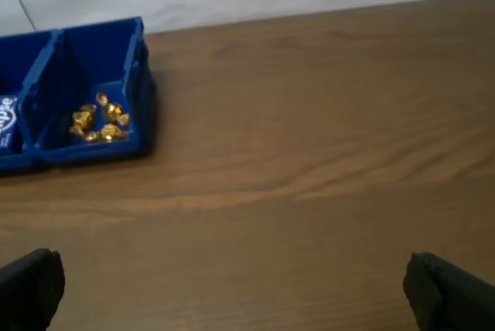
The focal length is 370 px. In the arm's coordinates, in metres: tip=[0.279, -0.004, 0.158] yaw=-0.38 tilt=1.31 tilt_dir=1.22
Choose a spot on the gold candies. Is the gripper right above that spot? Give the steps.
Gold candies: at (108, 114)
Spot straight below the gripper: below the image
Gap right in the image ≈ -0.167 m
Gap up in the image ≈ 0.265 m
Image right, in the arm's axes = (cos(yaw), sin(yaw)) = (cos(-0.38), sin(-0.38)) = (0.929, -0.371)
Image up, in the arm's axes = (-sin(yaw), cos(yaw)) = (0.371, 0.929)
Move = gap right * image right + gap up * image up = -0.167 * (0.929, -0.371) + 0.265 * (0.371, 0.929) = (-0.057, 0.308) m
Target = tip + move = (0.279, -0.004) + (-0.057, 0.308) = (0.222, 0.304) m
Length of the move = sqrt((-0.057)^2 + 0.308^2) = 0.313 m
Lined up (within 0.02 m)? 0.313 >= 0.02, so no
